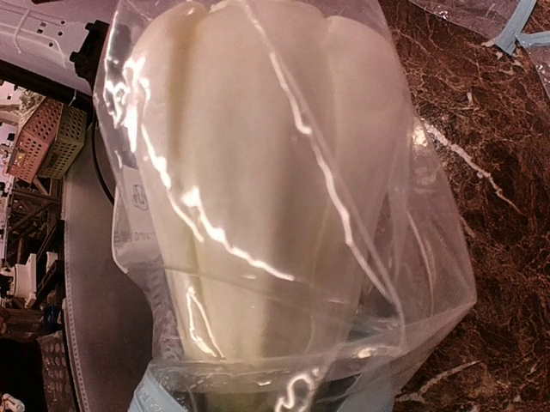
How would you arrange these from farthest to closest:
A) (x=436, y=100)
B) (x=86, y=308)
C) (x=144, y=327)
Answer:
(x=86, y=308), (x=144, y=327), (x=436, y=100)

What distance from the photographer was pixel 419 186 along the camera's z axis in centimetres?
18.1

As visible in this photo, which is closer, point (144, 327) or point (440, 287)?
point (440, 287)

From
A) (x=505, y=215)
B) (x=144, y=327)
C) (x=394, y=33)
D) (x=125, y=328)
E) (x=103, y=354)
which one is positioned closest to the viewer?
(x=505, y=215)

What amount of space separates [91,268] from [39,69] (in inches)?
17.78

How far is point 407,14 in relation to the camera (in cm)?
20.4

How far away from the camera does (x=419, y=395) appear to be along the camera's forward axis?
0.251 ft

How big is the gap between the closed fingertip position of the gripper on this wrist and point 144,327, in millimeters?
301

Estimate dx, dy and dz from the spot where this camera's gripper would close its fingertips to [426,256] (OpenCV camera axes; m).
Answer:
(0.102, -0.020, 0.075)

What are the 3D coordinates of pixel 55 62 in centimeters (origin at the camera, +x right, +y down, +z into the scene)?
(-27.3, -18.6, 28.0)

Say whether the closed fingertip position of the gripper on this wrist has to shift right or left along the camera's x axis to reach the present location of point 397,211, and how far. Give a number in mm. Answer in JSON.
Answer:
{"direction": "right", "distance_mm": 87}

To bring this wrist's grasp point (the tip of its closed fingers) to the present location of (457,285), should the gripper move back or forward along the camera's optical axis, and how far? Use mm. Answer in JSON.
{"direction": "forward", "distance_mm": 60}

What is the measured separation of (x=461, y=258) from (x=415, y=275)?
33mm

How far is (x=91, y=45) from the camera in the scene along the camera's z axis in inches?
11.23

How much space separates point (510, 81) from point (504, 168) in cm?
6.8

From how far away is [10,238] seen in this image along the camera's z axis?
2.25 metres

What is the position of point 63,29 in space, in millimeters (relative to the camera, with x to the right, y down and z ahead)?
(-259, -225, 264)

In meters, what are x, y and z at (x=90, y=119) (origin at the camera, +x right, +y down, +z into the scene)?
(-0.452, -0.222, 0.640)

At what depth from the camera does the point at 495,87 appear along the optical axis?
15.5 centimetres

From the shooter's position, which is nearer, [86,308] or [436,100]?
[436,100]

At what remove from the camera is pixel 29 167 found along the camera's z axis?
57.3 centimetres

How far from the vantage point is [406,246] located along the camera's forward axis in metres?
0.18

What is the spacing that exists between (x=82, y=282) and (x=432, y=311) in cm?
58.0

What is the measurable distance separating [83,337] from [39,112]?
0.52 metres

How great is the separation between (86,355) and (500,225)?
63.4 cm

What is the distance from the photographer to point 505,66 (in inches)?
5.90

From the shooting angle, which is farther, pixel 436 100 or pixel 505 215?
pixel 436 100
